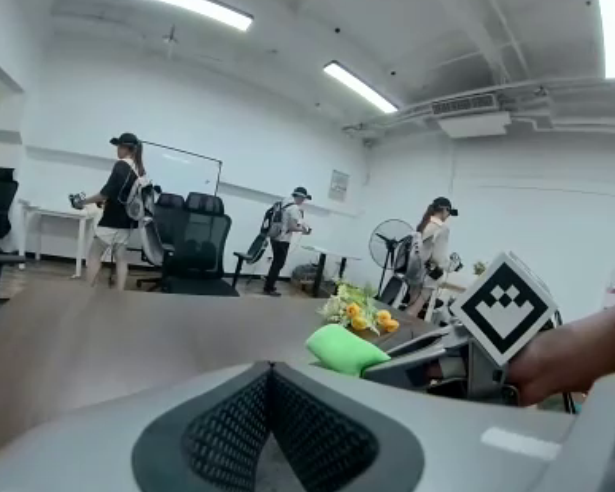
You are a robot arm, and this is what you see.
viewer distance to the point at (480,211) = 10.3 feet.
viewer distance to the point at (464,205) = 10.9 feet.
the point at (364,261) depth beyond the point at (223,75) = 5.3 feet.
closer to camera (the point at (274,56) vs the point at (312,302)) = The point at (312,302).
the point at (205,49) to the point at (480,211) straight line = 14.3 feet.
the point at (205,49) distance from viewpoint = 8.1 feet.
